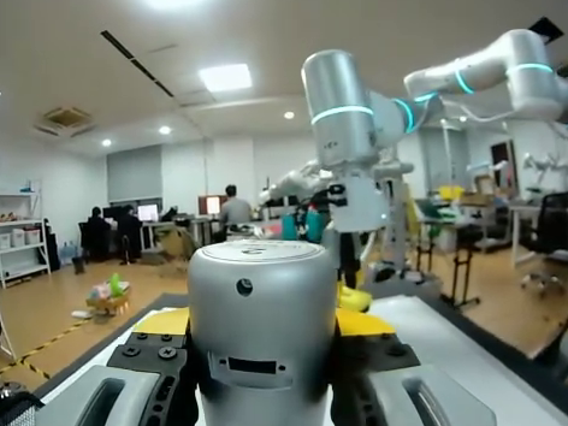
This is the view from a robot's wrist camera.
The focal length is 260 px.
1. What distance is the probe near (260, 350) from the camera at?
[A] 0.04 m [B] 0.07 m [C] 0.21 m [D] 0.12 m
B
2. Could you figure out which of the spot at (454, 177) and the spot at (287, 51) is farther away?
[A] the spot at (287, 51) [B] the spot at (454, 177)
B
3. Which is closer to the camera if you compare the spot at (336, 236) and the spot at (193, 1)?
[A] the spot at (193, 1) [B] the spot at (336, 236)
B
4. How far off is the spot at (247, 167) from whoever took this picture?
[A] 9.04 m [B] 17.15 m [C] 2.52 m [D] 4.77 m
D
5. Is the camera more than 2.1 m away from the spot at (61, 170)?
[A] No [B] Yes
B
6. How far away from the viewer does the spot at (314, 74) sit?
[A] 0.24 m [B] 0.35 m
B
